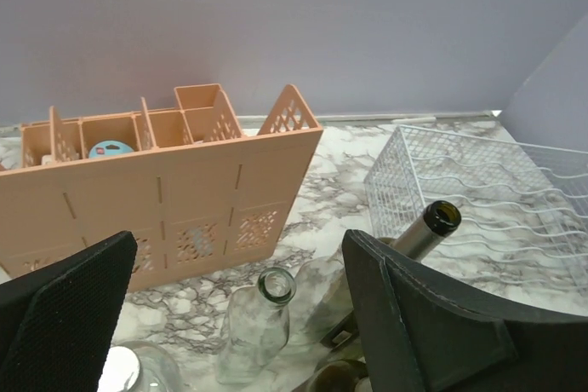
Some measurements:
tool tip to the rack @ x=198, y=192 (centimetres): 23.6
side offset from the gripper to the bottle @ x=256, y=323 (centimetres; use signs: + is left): -0.8
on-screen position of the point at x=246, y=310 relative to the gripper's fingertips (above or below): below
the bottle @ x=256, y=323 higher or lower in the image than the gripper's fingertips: lower
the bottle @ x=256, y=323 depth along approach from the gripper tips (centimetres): 3.0
